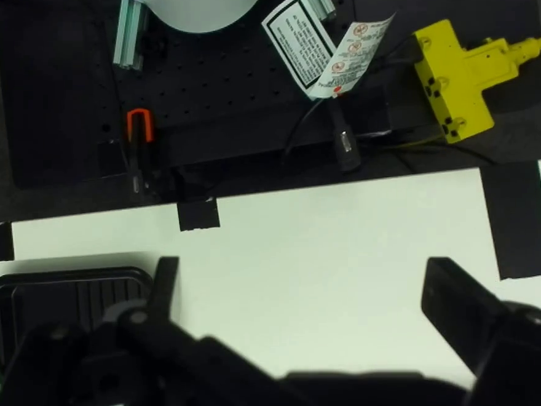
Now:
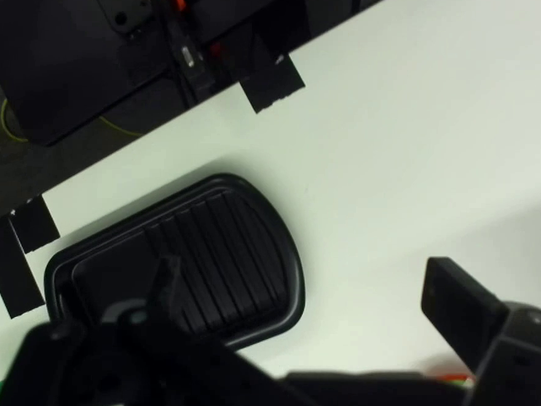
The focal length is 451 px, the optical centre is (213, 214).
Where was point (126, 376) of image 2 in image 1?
on the gripper
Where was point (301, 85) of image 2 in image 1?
[217, 225]
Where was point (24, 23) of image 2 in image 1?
[38, 96]
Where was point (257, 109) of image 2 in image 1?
[182, 228]
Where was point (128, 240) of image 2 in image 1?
[61, 283]
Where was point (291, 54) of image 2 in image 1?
[218, 199]
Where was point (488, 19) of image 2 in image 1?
[354, 234]
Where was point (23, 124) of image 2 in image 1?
[14, 169]
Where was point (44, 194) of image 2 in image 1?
[13, 223]
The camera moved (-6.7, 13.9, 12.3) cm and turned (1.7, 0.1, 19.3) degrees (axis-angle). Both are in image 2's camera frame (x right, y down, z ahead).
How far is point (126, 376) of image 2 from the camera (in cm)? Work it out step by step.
Same point in image 1: it moves with the camera, so can't triangulate
Estimated depth ≈ 11.5 cm
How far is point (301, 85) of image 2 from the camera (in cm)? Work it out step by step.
Same point in image 1: (217, 225)
Lens distortion: small
Without the rotation = (217, 225) rotated by (-1.7, -0.1, -19.3) degrees = (222, 236)
Shift in y = 236 − 85 = 151 px
Pixels from centre = 236 − 214 = 22 px
Depth = (focal length × move down − pixels from centre × move ahead) / shift = (451 × 13.9 − 22 × 12.3) / 151 = (6268.9 − 270.6) / 151 = 5998.3 / 151 = 39.7 cm
